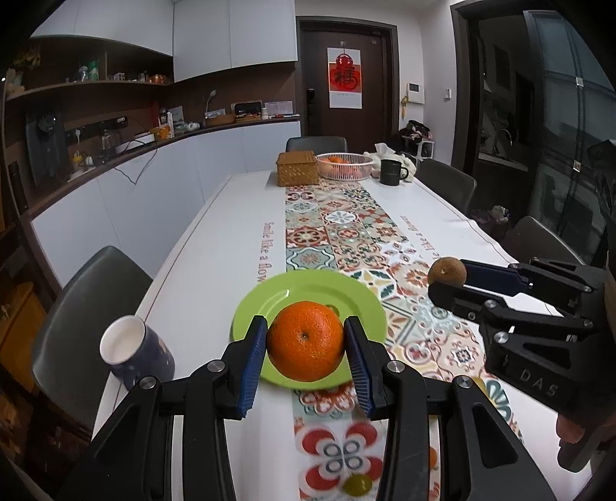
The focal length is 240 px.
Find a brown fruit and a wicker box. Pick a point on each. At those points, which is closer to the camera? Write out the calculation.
Brown fruit: at (447, 270), depth ≈ 13.1 cm
Wicker box: at (298, 169), depth ≈ 84.0 cm
Compare the depths: 13.1 < 84.0
Answer: brown fruit
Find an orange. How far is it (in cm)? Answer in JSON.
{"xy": [304, 334], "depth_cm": 10.1}
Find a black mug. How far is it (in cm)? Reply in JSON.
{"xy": [390, 167], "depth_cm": 83.5}
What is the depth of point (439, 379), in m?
0.249
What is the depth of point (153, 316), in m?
0.357
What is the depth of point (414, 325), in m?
0.328
